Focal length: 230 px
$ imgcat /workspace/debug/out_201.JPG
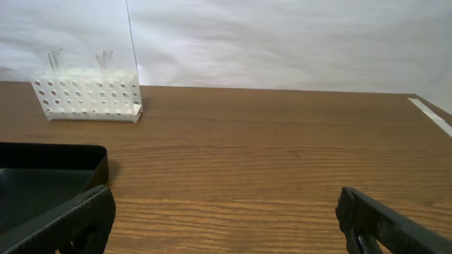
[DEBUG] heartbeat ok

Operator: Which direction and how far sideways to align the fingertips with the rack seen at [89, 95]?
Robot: Maybe 10.2 inches left.
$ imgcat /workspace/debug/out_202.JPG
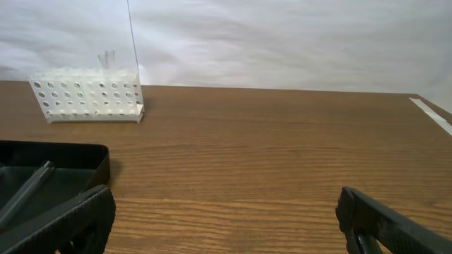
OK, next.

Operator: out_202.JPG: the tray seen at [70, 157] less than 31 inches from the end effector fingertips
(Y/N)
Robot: Y.
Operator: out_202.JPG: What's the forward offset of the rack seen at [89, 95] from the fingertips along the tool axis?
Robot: Approximately 13.1 inches.
